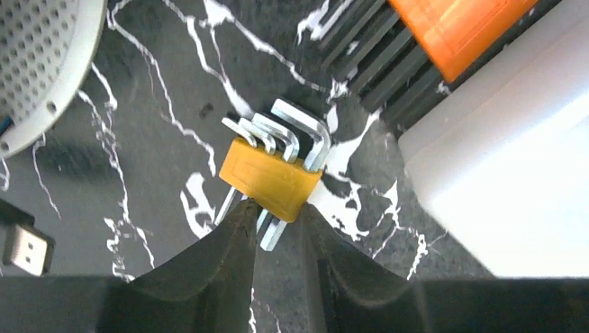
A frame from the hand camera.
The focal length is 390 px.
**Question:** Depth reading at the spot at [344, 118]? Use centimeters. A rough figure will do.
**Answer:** 13 centimetres

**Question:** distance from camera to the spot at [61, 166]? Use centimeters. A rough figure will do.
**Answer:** 15 centimetres

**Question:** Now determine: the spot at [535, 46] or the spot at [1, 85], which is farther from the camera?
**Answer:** the spot at [1, 85]

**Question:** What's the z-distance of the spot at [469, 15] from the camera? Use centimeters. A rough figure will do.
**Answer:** 11 centimetres

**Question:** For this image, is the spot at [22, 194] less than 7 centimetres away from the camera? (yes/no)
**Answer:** no

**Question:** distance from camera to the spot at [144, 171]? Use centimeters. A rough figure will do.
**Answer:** 15 centimetres

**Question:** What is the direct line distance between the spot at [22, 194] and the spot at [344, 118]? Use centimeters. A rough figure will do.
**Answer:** 14 centimetres

